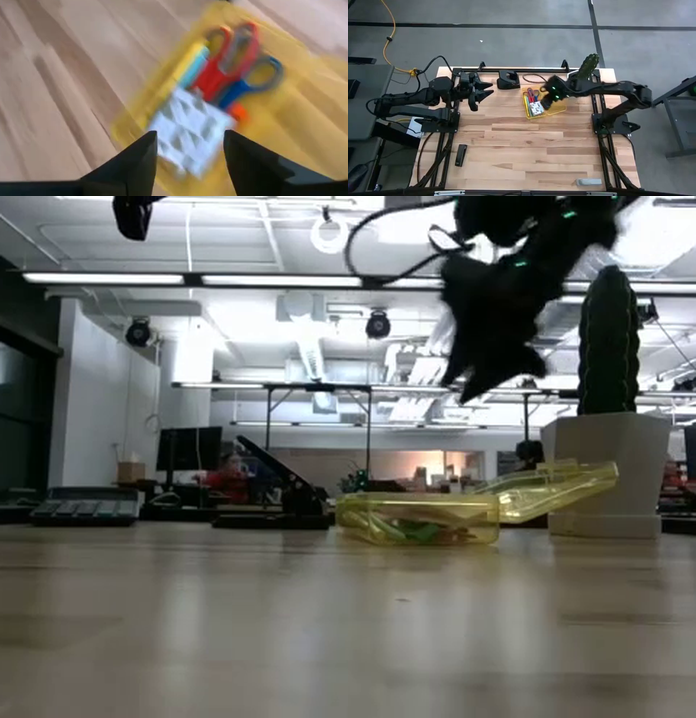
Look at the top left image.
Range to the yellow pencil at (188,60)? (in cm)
25.8 centimetres.

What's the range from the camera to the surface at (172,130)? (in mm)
231 millimetres.

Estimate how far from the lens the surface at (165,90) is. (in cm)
27.0 centimetres.

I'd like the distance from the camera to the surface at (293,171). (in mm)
62 millimetres.

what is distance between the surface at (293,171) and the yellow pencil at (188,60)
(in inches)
8.2 inches.

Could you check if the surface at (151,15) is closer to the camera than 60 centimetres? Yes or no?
Yes.

